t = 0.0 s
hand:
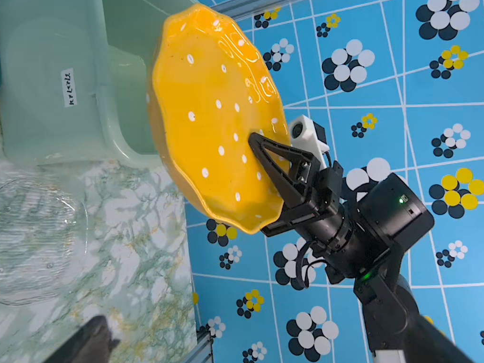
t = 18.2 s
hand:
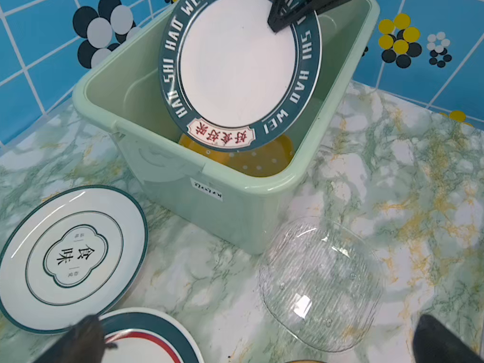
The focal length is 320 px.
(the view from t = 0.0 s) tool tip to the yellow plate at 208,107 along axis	0.214 meters.
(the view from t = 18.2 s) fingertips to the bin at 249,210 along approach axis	0.192 meters.
